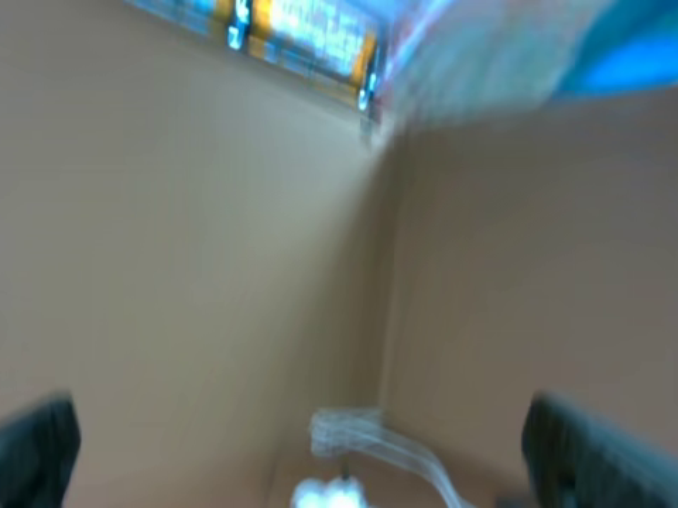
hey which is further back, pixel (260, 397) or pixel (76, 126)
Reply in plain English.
In terms of distance to the camera, between pixel (260, 397) and pixel (76, 126) the larger belongs to pixel (260, 397).
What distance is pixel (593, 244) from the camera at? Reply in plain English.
Pixel (593, 244) sits 89.5 centimeters from the camera.
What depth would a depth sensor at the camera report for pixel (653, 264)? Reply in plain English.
From the viewpoint of this photo, pixel (653, 264) is 83.4 centimeters away.
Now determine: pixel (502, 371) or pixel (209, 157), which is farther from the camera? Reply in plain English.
Of the two, pixel (502, 371) and pixel (209, 157), the farther is pixel (502, 371).
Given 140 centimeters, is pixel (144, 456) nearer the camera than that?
yes
